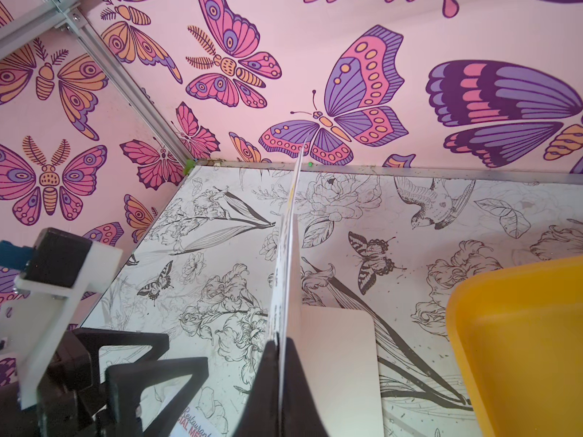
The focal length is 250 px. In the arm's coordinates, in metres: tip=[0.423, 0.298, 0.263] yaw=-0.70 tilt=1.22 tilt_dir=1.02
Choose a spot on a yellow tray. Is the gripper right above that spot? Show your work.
Yellow tray: pixel (540, 340)
Where the gripper would land: (364, 417)
Error right in the image ≈ 0.183 m
Error up in the image ≈ 0.053 m
Image right, in the arm's axes = (cos(yaw), sin(yaw)) = (cos(-0.70), sin(-0.70)) = (0.765, -0.644)
Image up, in the arm's axes = (-sin(yaw), cos(yaw)) = (0.644, 0.765)
Move = error right × image right + error up × image up = 0.183 × (0.765, -0.644) + 0.053 × (0.644, 0.765) = (0.174, -0.077) m
Target = tip + move = (0.423, 0.298) + (0.174, -0.077) = (0.597, 0.221) m
Length of the move = √(0.174² + (-0.077)²) = 0.190 m
Lined up (within 0.02 m)? 0.190 ≥ 0.02, so no
